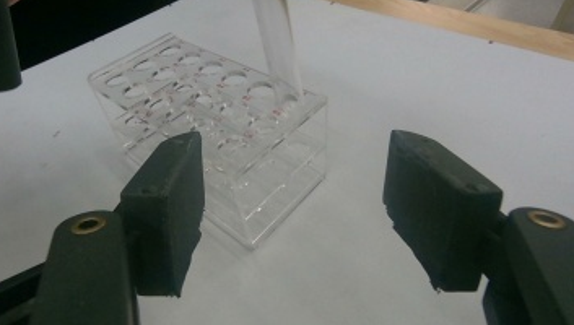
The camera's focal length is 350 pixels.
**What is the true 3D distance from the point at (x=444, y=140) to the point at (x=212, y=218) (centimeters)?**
My estimate is 18.8 centimeters.

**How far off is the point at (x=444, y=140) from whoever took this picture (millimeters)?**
Looks like 283 millimeters.

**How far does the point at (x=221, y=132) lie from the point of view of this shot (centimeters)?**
Close to 20.1 centimeters.

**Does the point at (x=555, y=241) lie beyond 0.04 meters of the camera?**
Yes

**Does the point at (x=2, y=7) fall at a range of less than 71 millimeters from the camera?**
No

